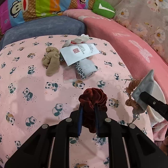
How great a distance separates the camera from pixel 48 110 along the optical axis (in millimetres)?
168

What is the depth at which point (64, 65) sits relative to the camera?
0.24 m

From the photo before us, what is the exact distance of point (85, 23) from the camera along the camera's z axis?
54.4 centimetres

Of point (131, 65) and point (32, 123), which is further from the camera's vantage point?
point (131, 65)

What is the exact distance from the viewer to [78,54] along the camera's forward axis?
8.32 inches

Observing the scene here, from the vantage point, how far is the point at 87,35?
0.21 metres

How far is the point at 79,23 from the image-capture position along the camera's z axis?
54.6 centimetres

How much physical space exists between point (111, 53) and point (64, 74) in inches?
10.28

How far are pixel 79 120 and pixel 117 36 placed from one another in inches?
21.31

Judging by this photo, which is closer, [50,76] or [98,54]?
[50,76]

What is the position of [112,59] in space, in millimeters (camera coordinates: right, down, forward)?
(126, -106, 322)

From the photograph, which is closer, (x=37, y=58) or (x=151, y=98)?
(x=151, y=98)

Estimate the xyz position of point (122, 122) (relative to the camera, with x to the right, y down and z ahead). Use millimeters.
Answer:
(109, 110, 188)

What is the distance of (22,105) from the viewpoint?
0.15m

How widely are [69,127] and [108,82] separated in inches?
8.23

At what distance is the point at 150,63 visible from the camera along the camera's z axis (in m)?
0.37

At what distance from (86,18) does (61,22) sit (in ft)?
0.74
